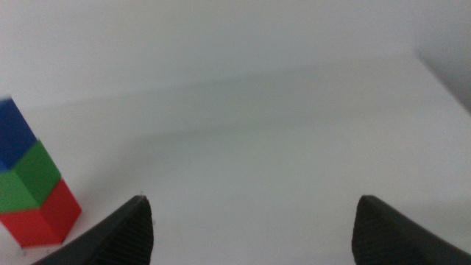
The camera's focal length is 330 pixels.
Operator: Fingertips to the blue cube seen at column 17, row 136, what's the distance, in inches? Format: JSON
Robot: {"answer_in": 11.6}
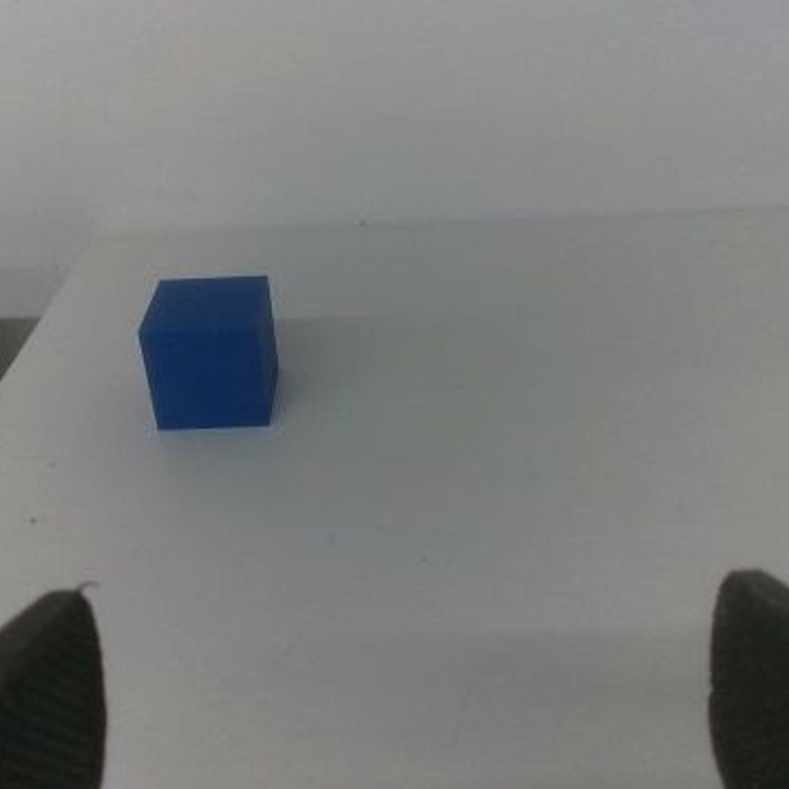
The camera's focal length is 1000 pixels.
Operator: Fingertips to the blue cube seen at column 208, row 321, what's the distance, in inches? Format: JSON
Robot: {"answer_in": 12.1}
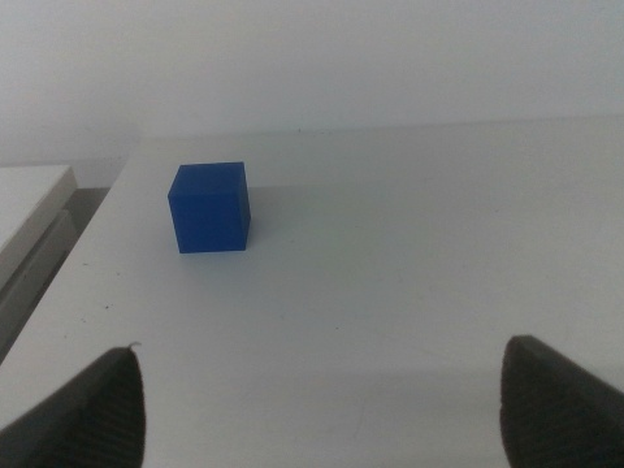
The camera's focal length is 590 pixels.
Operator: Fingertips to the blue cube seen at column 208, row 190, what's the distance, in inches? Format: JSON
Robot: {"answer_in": 12.0}
